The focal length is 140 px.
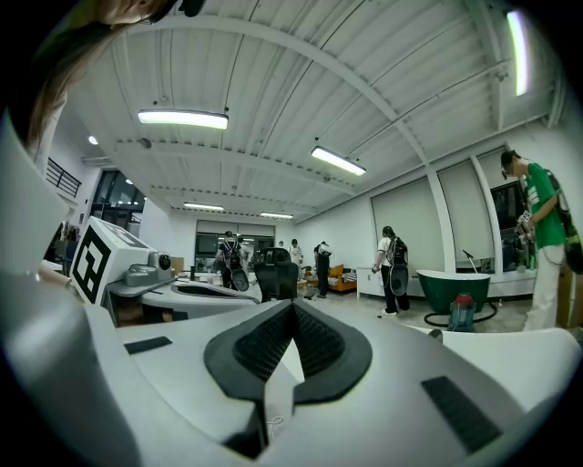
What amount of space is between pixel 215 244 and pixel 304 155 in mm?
4789

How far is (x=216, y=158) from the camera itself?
2.091m

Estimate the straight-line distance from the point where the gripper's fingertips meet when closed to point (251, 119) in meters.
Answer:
2.354

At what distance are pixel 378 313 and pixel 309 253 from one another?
12.860 ft

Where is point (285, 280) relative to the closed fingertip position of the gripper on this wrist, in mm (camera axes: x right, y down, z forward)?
(-75, 433, 1231)

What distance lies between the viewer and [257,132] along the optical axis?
1871 mm

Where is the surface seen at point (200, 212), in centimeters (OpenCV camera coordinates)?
(-376.2, -82.0, 491.9)

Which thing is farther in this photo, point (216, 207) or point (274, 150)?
point (216, 207)

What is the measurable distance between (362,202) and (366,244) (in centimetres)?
122.9

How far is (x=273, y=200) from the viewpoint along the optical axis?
4.508 m

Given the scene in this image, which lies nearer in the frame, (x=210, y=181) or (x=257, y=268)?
(x=257, y=268)

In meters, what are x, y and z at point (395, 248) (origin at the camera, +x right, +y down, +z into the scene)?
(1.590, 0.253, 1.847)

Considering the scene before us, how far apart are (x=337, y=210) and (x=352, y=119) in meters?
3.182

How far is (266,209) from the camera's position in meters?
4.795

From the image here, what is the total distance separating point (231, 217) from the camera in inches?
209.14

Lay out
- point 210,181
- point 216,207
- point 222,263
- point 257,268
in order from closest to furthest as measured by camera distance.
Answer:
point 257,268 < point 222,263 < point 210,181 < point 216,207

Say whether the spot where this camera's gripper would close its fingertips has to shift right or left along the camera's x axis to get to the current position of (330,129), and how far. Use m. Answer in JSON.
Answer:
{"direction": "right", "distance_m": 0.583}

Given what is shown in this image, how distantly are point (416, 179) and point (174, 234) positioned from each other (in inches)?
308.93

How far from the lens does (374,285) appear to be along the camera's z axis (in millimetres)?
2612

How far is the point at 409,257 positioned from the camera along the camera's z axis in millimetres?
2537

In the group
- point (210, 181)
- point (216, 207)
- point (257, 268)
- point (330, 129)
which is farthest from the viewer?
point (216, 207)

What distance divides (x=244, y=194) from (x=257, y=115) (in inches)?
105.87

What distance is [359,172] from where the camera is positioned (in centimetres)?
238.9

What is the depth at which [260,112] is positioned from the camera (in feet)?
4.995

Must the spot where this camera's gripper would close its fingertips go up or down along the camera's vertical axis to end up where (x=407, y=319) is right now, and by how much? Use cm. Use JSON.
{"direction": "down", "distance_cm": 129.4}

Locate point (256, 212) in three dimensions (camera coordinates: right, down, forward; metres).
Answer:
(-1.496, -0.811, 5.364)

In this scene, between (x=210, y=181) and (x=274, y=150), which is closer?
(x=274, y=150)
